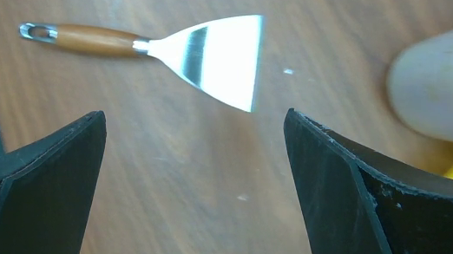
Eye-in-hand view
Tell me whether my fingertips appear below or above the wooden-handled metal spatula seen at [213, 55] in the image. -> below
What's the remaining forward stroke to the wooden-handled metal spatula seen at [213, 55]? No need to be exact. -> around 5 inches
